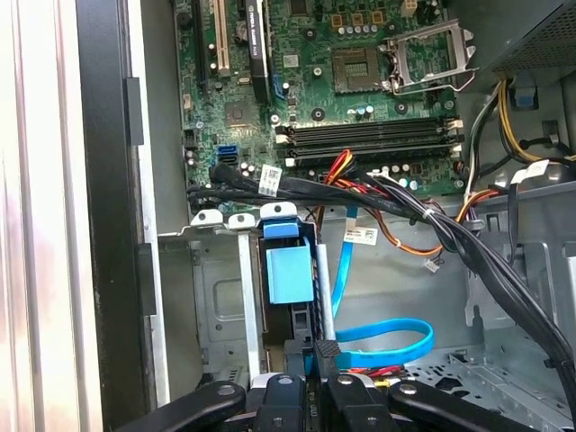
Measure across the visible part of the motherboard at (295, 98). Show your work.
Actual size ~ 24.1 cm
Endpoints: (182, 98), (454, 98)
Size in the image = 454 - 182 = 272 px
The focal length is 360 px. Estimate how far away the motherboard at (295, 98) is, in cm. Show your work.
Depth = focal length * actual size / size in the image = 360 * 24.1 / 272 = 31.9 cm
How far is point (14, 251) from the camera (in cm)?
32.5
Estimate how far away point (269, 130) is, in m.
0.315
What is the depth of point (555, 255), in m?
0.219
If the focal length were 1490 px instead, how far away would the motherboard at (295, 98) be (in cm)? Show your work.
Depth = focal length * actual size / size in the image = 1490 * 24.1 / 272 = 132.0 cm
